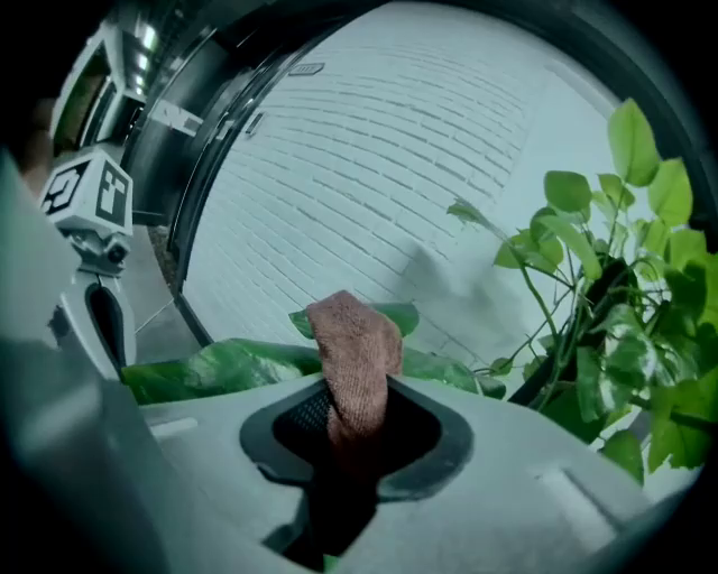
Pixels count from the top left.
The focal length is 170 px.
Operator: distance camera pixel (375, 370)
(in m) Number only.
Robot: 0.081
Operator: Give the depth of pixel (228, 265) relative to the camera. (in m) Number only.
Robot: 0.746
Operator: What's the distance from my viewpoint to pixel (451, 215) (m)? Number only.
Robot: 0.469
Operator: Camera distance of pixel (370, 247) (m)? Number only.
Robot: 0.548
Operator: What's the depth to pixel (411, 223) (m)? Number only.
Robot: 0.506
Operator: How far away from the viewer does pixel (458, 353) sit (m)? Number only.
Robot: 0.498
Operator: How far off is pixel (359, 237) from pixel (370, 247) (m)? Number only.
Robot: 0.052
